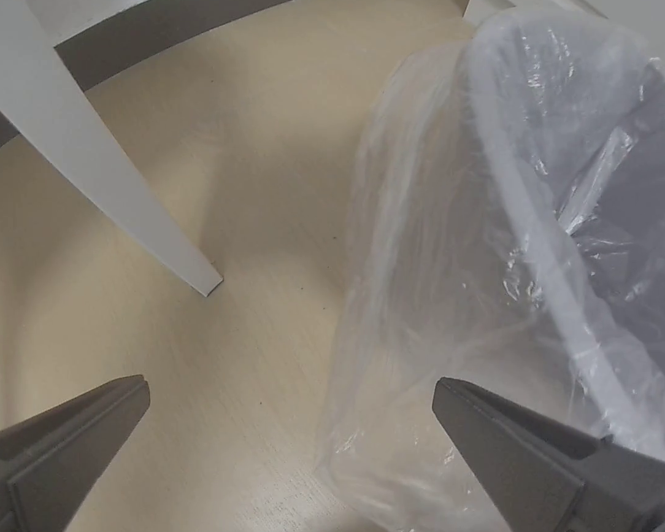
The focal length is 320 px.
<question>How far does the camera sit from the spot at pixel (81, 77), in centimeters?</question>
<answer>The camera is 34.2 cm from the spot at pixel (81, 77).</answer>
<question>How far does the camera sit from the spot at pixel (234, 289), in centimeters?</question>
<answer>The camera is 30.2 cm from the spot at pixel (234, 289).</answer>
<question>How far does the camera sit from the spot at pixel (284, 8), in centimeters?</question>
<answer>The camera is 45.8 cm from the spot at pixel (284, 8).</answer>
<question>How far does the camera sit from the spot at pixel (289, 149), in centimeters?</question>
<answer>The camera is 35.9 cm from the spot at pixel (289, 149).</answer>
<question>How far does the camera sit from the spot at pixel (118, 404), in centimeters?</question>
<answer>The camera is 7.3 cm from the spot at pixel (118, 404).</answer>
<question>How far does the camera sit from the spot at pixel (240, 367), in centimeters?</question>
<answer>The camera is 28.1 cm from the spot at pixel (240, 367).</answer>
